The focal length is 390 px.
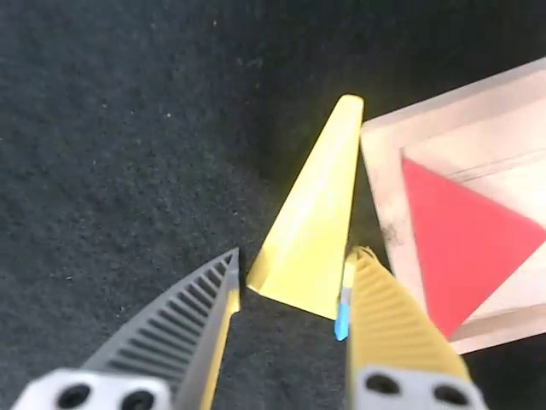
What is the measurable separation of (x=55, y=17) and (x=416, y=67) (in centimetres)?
9.9

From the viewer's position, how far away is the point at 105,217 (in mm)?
133

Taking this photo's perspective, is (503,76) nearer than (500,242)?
Yes

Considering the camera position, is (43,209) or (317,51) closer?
(317,51)

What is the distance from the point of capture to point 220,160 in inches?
4.87

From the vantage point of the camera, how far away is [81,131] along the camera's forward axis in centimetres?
11.7

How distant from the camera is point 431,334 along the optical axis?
0.090m

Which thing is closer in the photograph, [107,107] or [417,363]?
[417,363]

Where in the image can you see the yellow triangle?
(311, 225)

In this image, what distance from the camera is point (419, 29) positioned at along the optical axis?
0.107 metres

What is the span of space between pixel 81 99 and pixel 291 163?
65mm

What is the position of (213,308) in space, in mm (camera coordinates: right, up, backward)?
(-13, -28, -100)

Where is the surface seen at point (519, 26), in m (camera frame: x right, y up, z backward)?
(0.071, 0.048, -0.107)

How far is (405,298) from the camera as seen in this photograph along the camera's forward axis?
0.105 m

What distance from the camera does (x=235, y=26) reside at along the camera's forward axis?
103mm

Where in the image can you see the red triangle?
[452,243]

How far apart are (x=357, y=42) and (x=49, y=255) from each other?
4.96 inches

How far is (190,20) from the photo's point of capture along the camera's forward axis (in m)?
0.102
